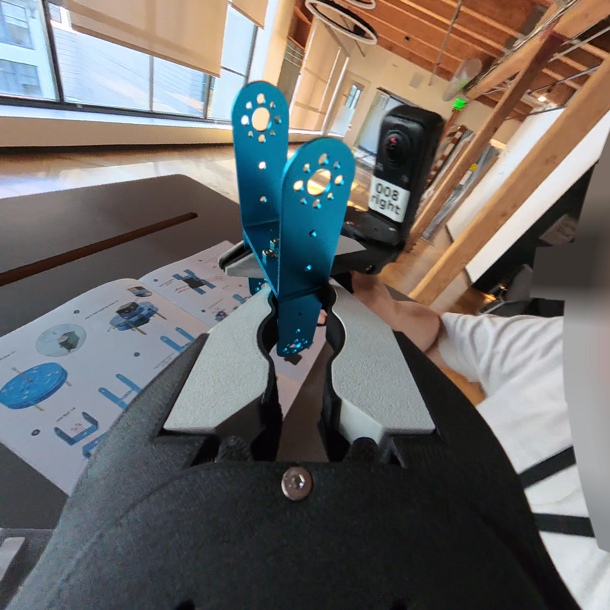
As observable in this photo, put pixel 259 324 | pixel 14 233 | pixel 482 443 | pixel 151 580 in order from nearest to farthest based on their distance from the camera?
pixel 151 580, pixel 482 443, pixel 259 324, pixel 14 233

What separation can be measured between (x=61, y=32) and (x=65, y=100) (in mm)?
573

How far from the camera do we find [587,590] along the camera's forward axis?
221mm

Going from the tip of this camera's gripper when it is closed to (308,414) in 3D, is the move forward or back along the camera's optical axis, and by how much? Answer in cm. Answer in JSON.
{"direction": "forward", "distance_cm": 17.2}

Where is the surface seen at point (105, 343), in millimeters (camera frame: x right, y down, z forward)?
(-223, 43, 286)

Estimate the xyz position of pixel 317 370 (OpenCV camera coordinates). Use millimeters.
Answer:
(19, 98, 382)

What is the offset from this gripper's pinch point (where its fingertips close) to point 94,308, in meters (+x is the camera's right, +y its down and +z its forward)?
(-0.252, 0.019, 0.154)

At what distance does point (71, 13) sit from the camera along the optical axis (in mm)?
2381

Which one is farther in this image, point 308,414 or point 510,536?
point 308,414

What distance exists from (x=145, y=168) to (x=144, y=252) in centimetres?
360.7

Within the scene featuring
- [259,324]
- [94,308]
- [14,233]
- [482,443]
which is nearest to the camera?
[482,443]

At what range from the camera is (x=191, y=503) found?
47 mm

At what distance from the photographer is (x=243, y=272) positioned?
0.156 m

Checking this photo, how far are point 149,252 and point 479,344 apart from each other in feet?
1.869

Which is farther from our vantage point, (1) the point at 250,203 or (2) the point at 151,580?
(1) the point at 250,203

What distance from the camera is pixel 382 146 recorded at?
0.660ft

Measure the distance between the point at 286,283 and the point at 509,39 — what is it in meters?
6.892

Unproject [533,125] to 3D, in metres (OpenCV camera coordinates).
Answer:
(4.258, -3.346, 4.774)

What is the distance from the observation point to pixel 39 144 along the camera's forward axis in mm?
2513

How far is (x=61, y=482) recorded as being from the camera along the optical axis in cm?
20.3

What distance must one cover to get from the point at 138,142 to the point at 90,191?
3977 millimetres

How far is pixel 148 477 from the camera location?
5.5 centimetres

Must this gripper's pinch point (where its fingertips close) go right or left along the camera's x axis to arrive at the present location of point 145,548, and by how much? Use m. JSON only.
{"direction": "left", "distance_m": 0.026}

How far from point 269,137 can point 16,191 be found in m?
3.103

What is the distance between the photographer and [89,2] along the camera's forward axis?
8.054 feet

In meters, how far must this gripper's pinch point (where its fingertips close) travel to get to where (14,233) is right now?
0.465
